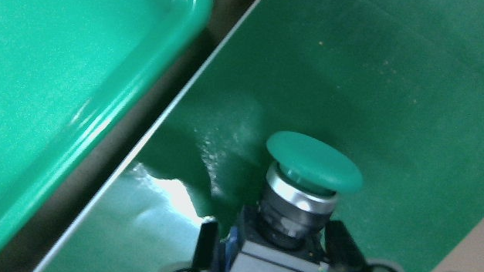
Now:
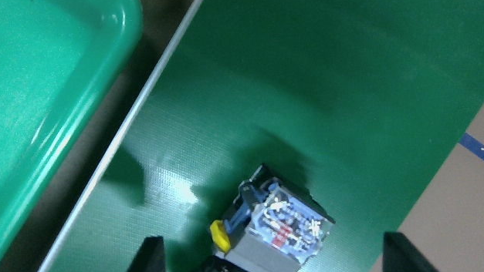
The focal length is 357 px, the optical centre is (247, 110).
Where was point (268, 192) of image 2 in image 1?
moved
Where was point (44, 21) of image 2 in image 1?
out of view
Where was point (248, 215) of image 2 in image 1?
moved
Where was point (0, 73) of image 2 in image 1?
[68, 38]
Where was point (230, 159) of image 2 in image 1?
hidden
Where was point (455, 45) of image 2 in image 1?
out of view
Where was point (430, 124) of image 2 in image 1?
out of view
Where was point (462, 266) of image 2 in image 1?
out of view
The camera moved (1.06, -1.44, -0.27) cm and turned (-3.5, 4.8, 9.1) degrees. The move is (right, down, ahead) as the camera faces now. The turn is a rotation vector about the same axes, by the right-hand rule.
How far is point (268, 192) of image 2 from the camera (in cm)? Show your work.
Match in image 1: it moved, so can't triangulate
Depth ~ 15.6 cm
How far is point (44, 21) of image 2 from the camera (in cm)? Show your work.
Match in image 1: out of view, so can't triangulate
Depth ~ 18.8 cm
